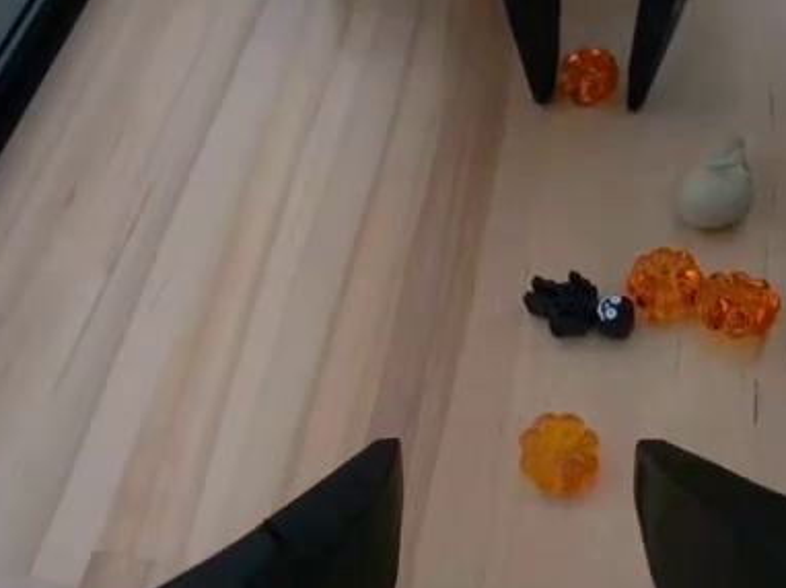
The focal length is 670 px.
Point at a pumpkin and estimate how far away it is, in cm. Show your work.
Position in the image: (587, 75)
Edge pixels: (589, 48), (589, 105)
Size in pixels = 105 - 48 = 57 px
Actual size: about 2.2 cm
Depth = focal length * actual size / size in pixels = 670 * 2.2 / 57 = 25.9 cm
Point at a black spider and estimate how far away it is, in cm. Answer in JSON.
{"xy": [579, 305], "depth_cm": 20.8}
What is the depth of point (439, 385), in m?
0.218
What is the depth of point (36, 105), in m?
0.359
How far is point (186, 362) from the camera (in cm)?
25.0
